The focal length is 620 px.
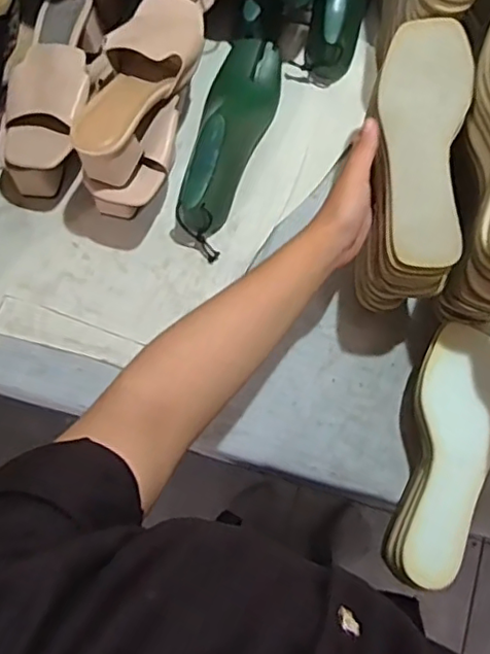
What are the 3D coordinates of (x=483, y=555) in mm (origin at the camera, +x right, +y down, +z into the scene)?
(495, 472, 1301)

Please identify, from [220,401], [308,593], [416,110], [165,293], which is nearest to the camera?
[308,593]

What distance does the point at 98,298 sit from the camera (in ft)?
2.285

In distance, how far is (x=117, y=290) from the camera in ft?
2.278

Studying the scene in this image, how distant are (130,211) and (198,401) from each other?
33.0 cm

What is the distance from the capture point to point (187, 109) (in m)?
0.744

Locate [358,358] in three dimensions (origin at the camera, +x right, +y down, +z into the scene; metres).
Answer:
(0.123, 0.034, 0.671)

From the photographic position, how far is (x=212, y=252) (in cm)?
68.8

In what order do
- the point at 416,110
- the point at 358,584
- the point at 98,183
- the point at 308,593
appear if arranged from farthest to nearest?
the point at 98,183 → the point at 416,110 → the point at 358,584 → the point at 308,593

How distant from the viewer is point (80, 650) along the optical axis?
0.816 ft

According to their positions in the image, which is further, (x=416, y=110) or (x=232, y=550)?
(x=416, y=110)

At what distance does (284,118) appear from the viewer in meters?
0.736

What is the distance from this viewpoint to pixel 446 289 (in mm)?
567

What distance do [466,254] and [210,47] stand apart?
0.435m

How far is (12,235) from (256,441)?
0.365 m

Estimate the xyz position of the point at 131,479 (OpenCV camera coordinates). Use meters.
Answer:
(-0.066, 0.088, 0.370)

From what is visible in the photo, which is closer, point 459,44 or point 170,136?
point 459,44

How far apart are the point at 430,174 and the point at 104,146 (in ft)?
0.981

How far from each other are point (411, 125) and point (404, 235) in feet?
0.354

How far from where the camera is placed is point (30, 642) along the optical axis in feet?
0.776

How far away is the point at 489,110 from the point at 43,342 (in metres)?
0.496

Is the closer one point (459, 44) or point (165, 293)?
point (459, 44)

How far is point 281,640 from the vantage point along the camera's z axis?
28.5cm
